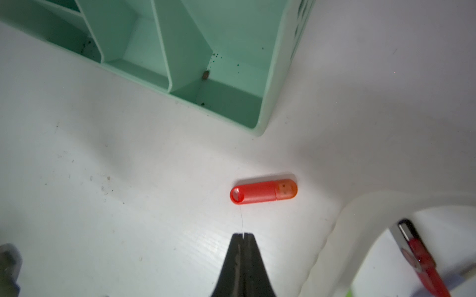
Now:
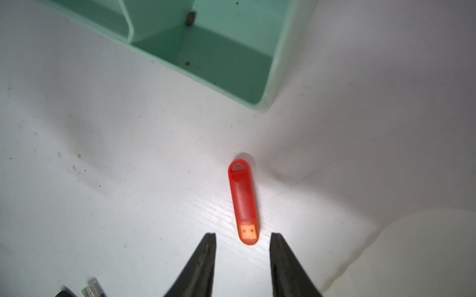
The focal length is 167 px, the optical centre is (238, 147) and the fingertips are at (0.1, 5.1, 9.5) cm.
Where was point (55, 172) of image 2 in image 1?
[84, 194]
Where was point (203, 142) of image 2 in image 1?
[213, 161]
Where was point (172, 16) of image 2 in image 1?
[194, 73]
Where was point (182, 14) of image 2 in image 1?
[200, 72]
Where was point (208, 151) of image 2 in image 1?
[217, 168]
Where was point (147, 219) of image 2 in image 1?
[163, 231]
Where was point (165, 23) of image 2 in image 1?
[189, 79]
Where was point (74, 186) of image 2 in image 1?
[100, 205]
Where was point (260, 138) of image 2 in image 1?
[257, 156]
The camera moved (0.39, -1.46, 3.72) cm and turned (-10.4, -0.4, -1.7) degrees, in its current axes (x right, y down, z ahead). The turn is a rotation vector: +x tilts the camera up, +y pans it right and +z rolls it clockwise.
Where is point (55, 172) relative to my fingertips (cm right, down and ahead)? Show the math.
Match in image 1: (84, 194)
Lens distortion: small
With the camera's turn undone = (84, 194) rotated by (10.4, 0.4, 1.7) degrees = (90, 158)
Disparity in x = 90 - 55 = 35 px
Pixels from centre = 90 - 238 = -148 px
Depth = (focal length × move right - pixels from centre × move ahead) / disparity = (167 × 0.39 - (-148) × 3.72) / 35 = (65.13 - (-550.56)) / 35 = 615.69 / 35 = 17.6 cm
Right of the camera ≈ -19.4 cm
Down from the camera ≈ 2.4 cm
From the fingertips = (right, down, depth) - fingertips = (-19.4, 2.4, 17.6) - (0.1, 5.1, 9.5) = (-19.5, -2.7, 8.1) cm
Would the fingertips close on that exact spot? no
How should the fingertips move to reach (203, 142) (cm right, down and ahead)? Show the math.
Match in image 1: (213, 161)
Lens distortion: small, but non-square pixels can throw off triangulation
Depth by eye ≈ 13.3 cm
Right of the camera = (x - centre x) × depth / focal length = (203 - 238) × 13.3 / 167 = -2.8 cm
Down from the camera = (y - centre y) × depth / focal length = (142 - 147) × 13.3 / 167 = -0.4 cm
From the fingertips = (right, down, depth) - fingertips = (-2.8, -0.4, 13.3) - (0.1, 5.1, 9.5) = (-2.9, -5.5, 3.8) cm
Would the fingertips close on that exact spot? no
